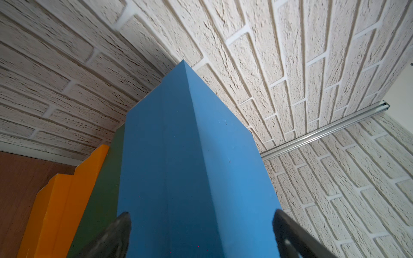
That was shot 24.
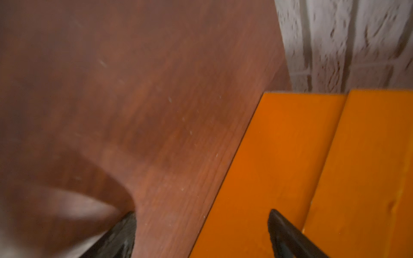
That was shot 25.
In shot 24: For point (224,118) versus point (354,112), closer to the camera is point (224,118).
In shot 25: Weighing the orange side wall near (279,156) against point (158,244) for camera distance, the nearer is point (158,244).
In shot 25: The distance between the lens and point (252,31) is 0.15 m.
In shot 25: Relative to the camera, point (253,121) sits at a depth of 0.17 m.
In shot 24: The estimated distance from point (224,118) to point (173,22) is 0.18 m.
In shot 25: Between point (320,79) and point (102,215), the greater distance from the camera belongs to point (320,79).
